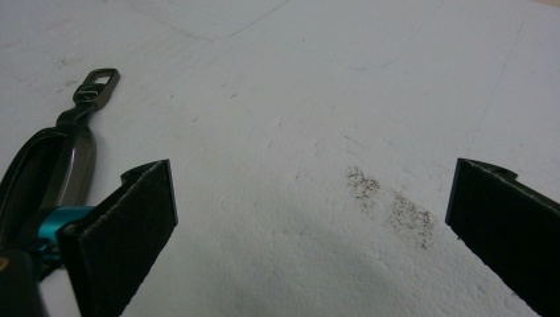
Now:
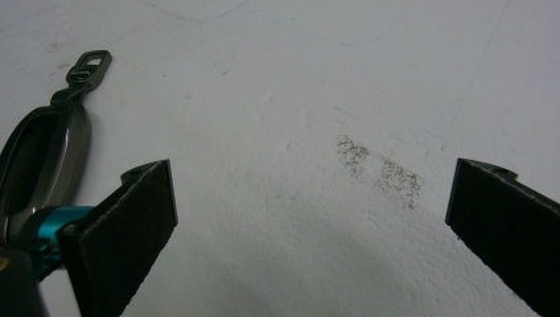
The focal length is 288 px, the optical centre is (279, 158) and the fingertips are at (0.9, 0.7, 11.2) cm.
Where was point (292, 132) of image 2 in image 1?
[301, 161]
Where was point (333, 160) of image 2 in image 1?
[343, 193]
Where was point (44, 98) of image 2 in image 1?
[50, 117]
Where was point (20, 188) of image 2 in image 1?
[21, 213]
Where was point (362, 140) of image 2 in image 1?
[373, 172]
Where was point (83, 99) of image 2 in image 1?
[89, 120]
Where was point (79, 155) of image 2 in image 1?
[84, 178]
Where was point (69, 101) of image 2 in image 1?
[75, 122]
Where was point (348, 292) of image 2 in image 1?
out of view
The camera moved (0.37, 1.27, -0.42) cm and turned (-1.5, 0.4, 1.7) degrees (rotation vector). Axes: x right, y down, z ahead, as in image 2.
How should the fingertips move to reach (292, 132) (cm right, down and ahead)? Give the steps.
In image 1: (301, 161)
Lens distortion: small
Without the rotation = (301, 161) rotated by (1.5, -0.4, -1.7) degrees = (299, 153)
Shift in y = 153 - 132 = 21 px
Pixels from centre = 153 - 158 = -5 px
Depth = (focal length * move down - pixels from centre * move ahead) / shift = (288 * 1.27 - (-5) * (-0.42)) / 21 = (365.76 - 2.1) / 21 = 363.66 / 21 = 17.3 cm
Right of the camera = (x - centre x) * depth / focal length = (292 - 279) * 17.3 / 288 = 0.8 cm
Down from the camera = (y - centre y) * depth / focal length = (132 - 158) * 17.3 / 288 = -1.6 cm
From the fingertips = (right, down, depth) - fingertips = (0.8, -1.6, 17.3) - (0.9, 0.7, 11.2) = (-0.1, -2.3, 6.1) cm
Between the fingers? no
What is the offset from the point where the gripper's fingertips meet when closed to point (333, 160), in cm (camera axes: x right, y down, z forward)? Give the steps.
In image 1: (343, 193)
Lens distortion: small
Without the rotation = (343, 193) rotated by (1.5, -0.4, -1.7) degrees = (342, 183)
Shift in y = 183 - 160 = 23 px
Pixels from centre = 183 - 158 = 25 px
Depth = (focal length * move down - pixels from centre * move ahead) / shift = (288 * 1.27 - 25 * (-0.42)) / 23 = (365.76 - (-10.5)) / 23 = 376.26 / 23 = 16.4 cm
Right of the camera = (x - centre x) * depth / focal length = (333 - 279) * 16.4 / 288 = 3.1 cm
Down from the camera = (y - centre y) * depth / focal length = (160 - 158) * 16.4 / 288 = 0.1 cm
From the fingertips = (right, down, depth) - fingertips = (3.1, 0.1, 16.4) - (0.9, 0.7, 11.2) = (2.2, -0.6, 5.2) cm
Between the fingers? no
